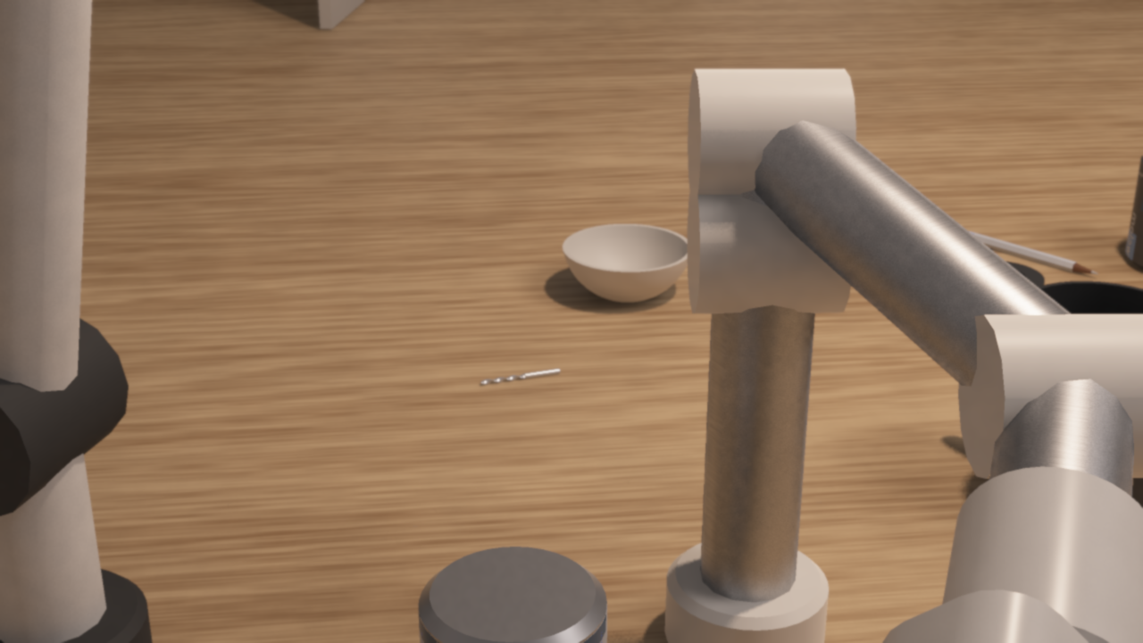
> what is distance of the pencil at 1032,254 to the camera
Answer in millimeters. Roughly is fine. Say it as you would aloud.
one thousand one hundred thirty-six millimetres
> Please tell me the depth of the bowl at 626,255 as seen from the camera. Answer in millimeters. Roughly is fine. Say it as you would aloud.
one thousand one hundred twelve millimetres
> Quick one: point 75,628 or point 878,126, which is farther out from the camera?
point 878,126
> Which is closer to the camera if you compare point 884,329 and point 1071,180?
point 884,329
